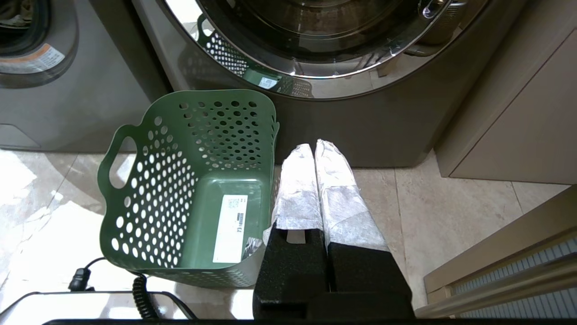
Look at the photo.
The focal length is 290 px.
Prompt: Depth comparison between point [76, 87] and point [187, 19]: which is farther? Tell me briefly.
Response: The farther one is point [76, 87].

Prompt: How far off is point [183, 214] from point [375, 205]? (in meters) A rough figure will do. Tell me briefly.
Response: About 0.51 meters, straight-line.

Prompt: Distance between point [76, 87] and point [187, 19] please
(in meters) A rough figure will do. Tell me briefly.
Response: About 0.39 meters.

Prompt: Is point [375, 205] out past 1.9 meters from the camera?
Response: no

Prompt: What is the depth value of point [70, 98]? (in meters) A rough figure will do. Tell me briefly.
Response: Point [70, 98] sits about 0.72 meters away.

